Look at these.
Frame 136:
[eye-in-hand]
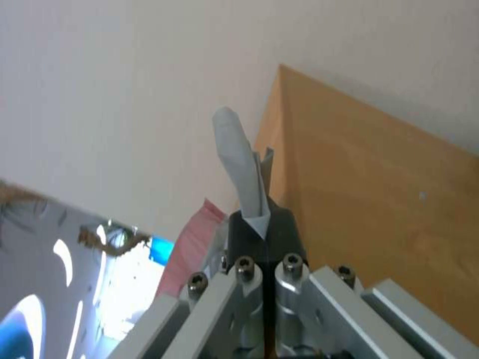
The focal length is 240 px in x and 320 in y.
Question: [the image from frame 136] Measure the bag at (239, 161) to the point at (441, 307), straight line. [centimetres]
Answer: 16.6cm

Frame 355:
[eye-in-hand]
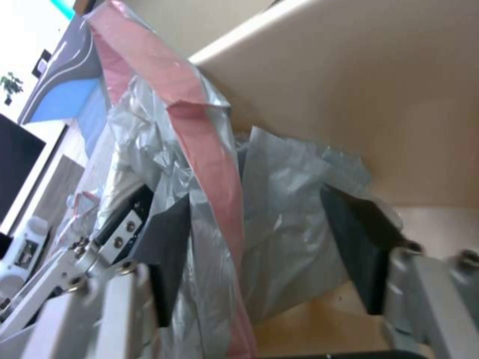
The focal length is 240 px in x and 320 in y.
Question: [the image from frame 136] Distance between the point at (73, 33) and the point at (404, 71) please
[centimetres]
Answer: 55.8cm

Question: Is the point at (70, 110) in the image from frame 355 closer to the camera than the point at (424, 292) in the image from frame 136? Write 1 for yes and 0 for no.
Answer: 0

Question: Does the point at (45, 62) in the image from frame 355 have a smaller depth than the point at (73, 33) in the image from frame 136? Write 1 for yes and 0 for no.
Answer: 0

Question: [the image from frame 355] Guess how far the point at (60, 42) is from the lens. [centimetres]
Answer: 460.1cm

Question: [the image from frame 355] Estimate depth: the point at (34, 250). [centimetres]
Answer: 205.2cm

